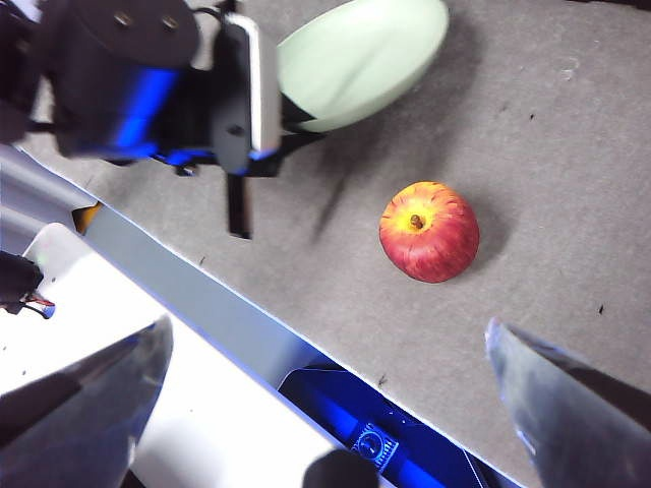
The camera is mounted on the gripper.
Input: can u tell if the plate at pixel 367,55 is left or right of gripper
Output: right
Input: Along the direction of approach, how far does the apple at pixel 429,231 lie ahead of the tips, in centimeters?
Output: 17.9 cm
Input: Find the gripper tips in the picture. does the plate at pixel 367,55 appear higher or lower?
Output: higher
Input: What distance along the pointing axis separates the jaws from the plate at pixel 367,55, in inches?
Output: 12.8 in
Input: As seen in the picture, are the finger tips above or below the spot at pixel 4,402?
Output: above
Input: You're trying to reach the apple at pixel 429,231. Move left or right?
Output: right
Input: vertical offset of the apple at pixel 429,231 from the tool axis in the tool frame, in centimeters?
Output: 3.4 cm down
